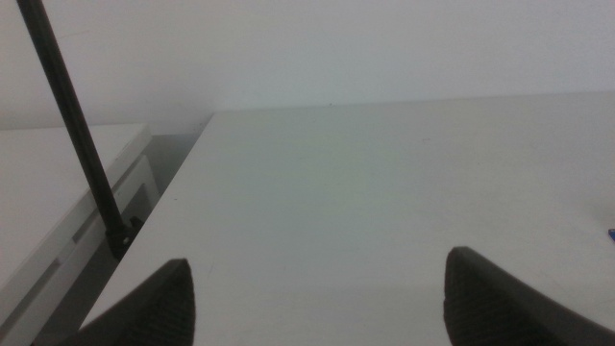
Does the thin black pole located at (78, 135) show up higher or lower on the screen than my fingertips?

The thin black pole located at (78, 135) is higher in the image.

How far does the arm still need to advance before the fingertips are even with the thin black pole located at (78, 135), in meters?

Estimated 0.313 m.

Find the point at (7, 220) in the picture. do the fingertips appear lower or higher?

The fingertips are lower in the picture.

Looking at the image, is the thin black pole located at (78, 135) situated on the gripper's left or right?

My answer: left.

